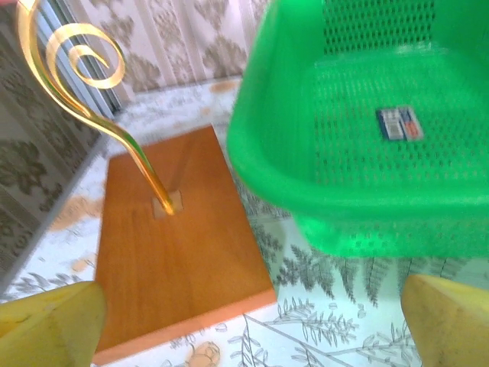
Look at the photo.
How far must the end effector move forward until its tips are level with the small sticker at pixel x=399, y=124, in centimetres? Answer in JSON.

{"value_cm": 22}

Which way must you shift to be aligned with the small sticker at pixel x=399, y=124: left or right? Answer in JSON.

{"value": "right"}

